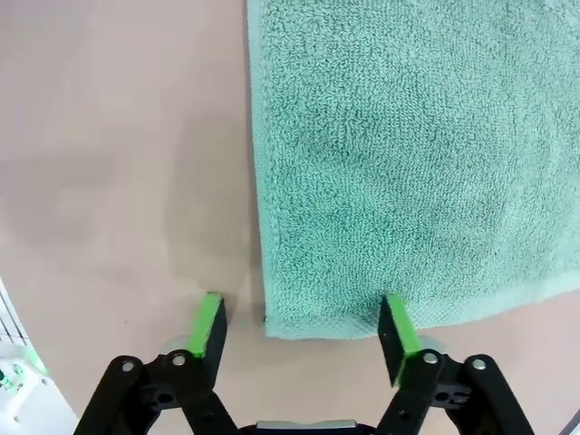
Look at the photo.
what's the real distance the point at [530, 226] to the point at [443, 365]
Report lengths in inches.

Roughly 4.2 in in a straight line.

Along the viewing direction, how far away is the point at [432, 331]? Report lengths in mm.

Approximately 165 mm.

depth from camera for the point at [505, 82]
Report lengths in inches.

Roughly 4.5 in.

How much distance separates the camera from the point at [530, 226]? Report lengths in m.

Close to 0.145 m.

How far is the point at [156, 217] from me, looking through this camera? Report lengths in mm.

Around 129 mm.

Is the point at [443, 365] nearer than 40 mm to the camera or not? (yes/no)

No.

